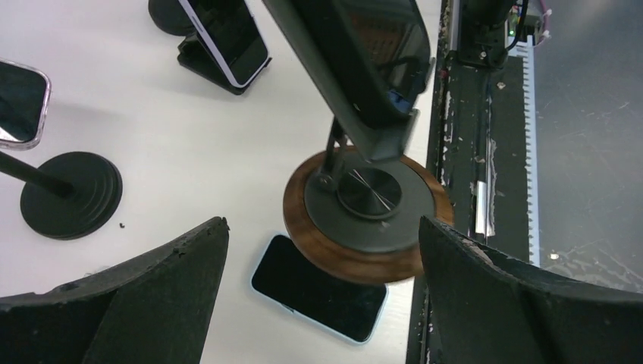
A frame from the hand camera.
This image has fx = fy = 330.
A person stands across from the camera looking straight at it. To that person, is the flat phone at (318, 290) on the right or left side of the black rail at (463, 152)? Right.
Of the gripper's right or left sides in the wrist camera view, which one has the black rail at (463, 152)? Right.
